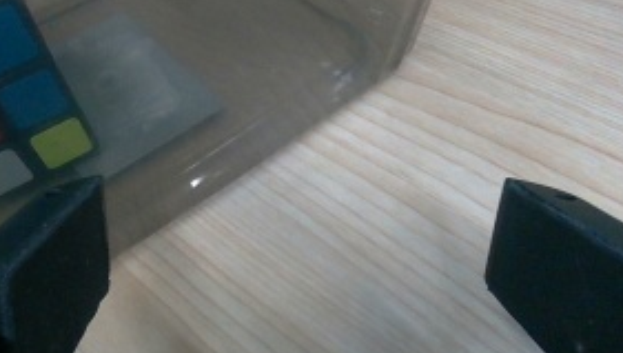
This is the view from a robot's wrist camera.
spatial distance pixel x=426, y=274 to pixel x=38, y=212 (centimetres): 9.6
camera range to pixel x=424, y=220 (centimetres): 14.1
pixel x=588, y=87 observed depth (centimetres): 17.4
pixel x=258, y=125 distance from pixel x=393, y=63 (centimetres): 5.6
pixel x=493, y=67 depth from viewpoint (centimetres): 17.8
